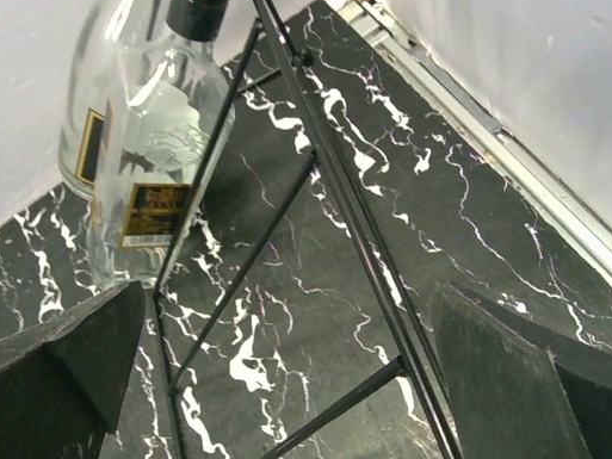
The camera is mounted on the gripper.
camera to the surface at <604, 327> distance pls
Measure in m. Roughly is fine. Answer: 0.32 m
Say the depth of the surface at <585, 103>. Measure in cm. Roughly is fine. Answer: 30 cm
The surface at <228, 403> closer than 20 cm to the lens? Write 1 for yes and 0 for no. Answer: 0
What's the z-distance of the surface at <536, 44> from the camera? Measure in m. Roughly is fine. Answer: 0.31 m
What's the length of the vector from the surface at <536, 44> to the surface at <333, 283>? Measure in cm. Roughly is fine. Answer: 21 cm
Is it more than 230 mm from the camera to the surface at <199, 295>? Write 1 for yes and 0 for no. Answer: 1
